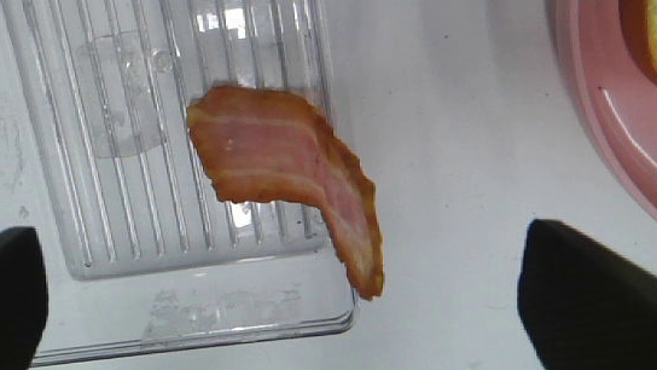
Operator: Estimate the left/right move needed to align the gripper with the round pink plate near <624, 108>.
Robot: Something like 13.5 cm right.
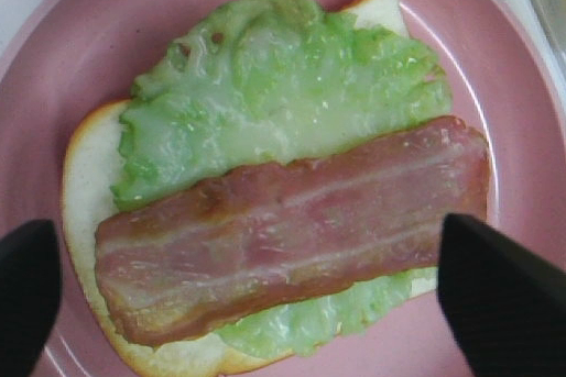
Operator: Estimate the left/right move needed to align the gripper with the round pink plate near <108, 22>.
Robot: Something like 4.4 cm left.
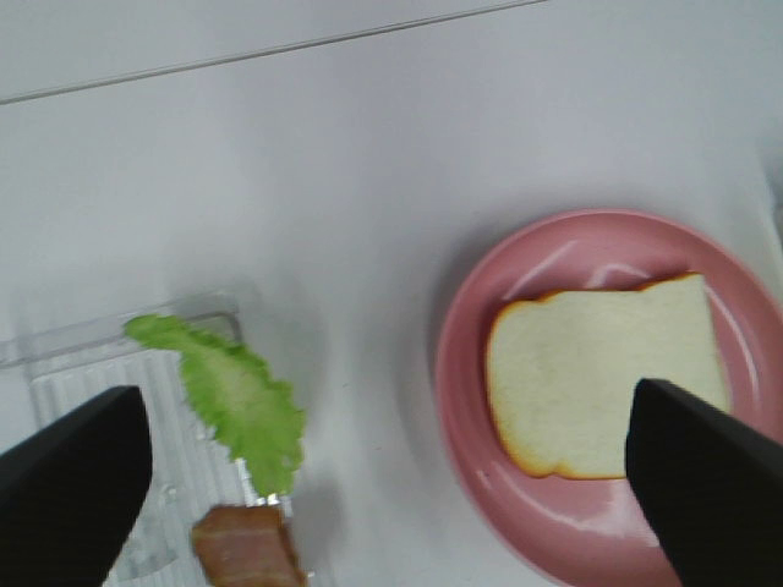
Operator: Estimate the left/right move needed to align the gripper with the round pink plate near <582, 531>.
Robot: Something like 11.0 cm right.
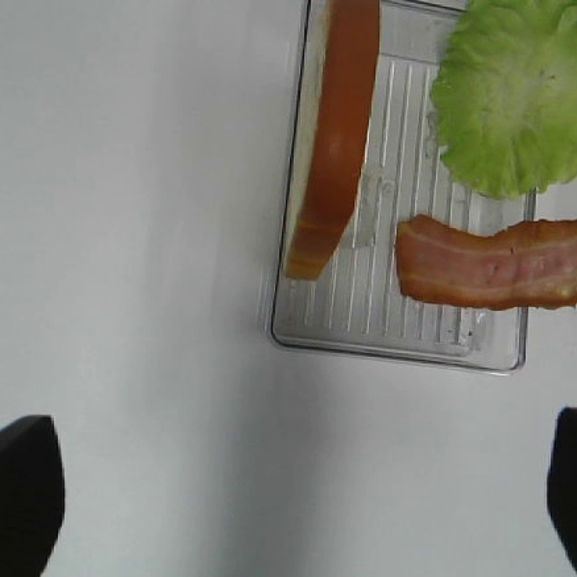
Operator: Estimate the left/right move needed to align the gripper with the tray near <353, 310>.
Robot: Something like 3.1 cm right.
